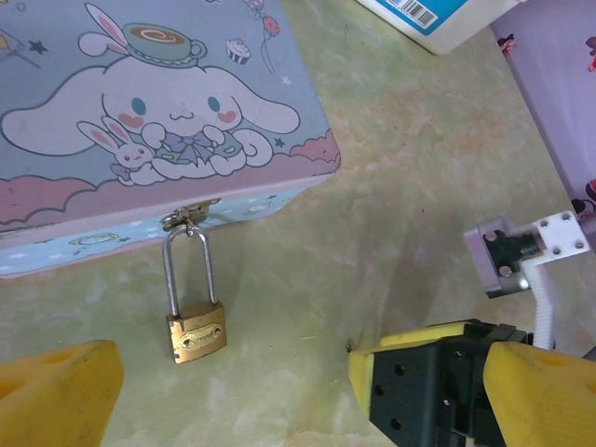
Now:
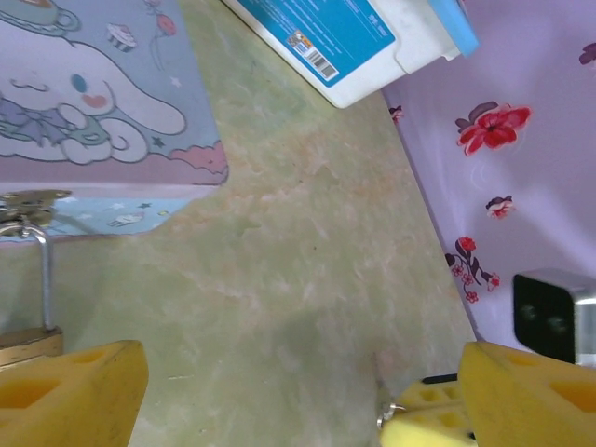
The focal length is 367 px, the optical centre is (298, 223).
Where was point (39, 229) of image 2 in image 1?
[198, 227]
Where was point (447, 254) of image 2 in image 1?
[574, 200]
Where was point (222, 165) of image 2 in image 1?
[334, 152]
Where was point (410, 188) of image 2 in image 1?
[526, 131]
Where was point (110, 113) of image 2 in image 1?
[239, 124]
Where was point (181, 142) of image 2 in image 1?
[297, 138]
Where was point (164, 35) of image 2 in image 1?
[271, 37]
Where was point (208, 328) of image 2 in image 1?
[330, 294]
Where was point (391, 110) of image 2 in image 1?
[501, 41]
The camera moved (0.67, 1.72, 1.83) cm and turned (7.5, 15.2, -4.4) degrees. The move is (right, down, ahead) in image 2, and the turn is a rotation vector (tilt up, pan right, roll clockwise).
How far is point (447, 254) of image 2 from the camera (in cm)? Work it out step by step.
Match in image 1: (574, 200)
Lens distortion: small
Without the rotation = (574, 200) rotated by (-7.5, -15.2, 4.4) degrees = (444, 263)
Disparity in y = 263 - 254 = 9 px, too small to triangulate
Estimated depth ~ 67.7 cm
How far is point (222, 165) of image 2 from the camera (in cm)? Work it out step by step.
Match in image 1: (334, 152)
Lens distortion: small
Without the rotation = (334, 152) rotated by (-7.5, -15.2, 4.4) degrees = (240, 200)
Disparity in y = 200 - 165 = 35 px
Pixels from centre = 200 - 223 = -23 px
Depth = (focal length * move down - pixels from centre * move ahead) / disparity = (367 * 1.72 - (-23) * 1.83) / 35 = (631.24 - (-42.09)) / 35 = 673.33 / 35 = 19.2 cm
